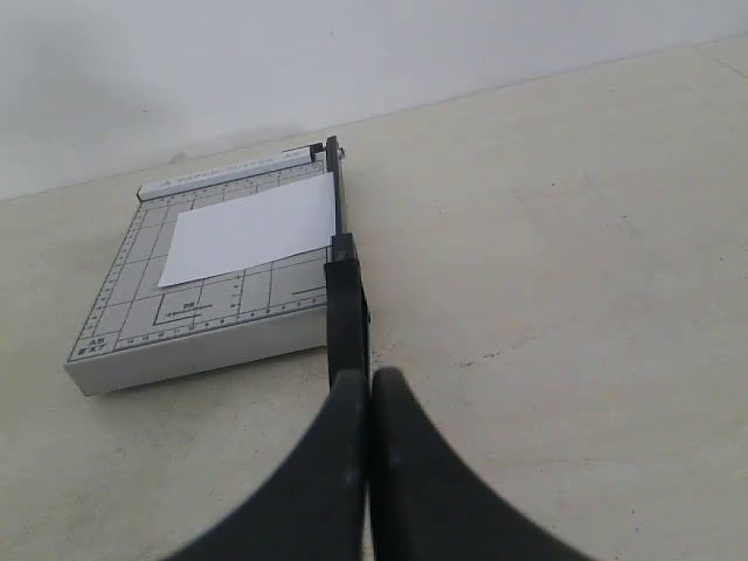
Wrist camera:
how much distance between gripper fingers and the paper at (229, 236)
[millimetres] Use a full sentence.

From the end effector fingertips to the paper at (229, 236) it is 347 mm.

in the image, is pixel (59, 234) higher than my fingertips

Yes.

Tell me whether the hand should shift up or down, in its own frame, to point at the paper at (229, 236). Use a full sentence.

To aim directly at the paper at (229, 236), the end effector must shift, in its own frame, down.

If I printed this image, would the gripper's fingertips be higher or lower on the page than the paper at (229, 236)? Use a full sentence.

The gripper's fingertips are lower in the image.

